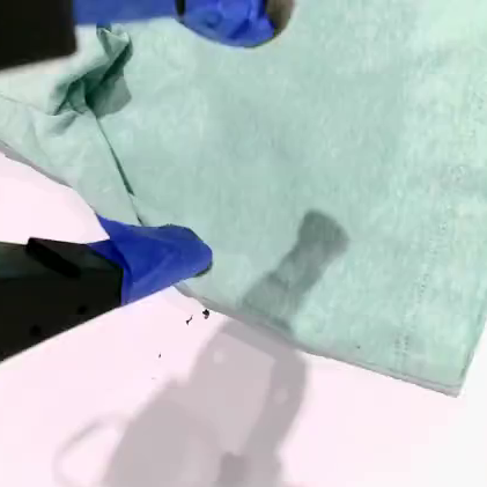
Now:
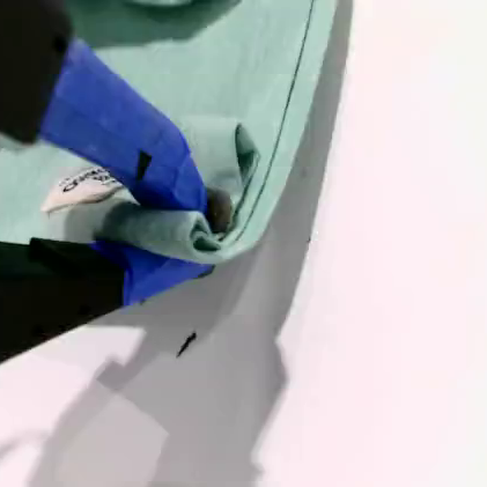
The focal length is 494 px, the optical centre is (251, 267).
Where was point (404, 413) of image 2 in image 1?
out of view
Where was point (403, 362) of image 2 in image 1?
out of view
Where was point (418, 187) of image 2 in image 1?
out of view
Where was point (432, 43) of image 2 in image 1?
out of view
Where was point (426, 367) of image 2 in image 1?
out of view
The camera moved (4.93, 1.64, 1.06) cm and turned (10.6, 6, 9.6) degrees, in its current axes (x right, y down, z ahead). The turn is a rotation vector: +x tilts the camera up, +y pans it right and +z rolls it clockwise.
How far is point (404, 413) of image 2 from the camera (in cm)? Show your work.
In image 1: out of view, so can't triangulate
Depth ~ 10.4 cm
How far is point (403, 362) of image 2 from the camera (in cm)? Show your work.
In image 1: out of view, so can't triangulate
Depth ~ 10.6 cm
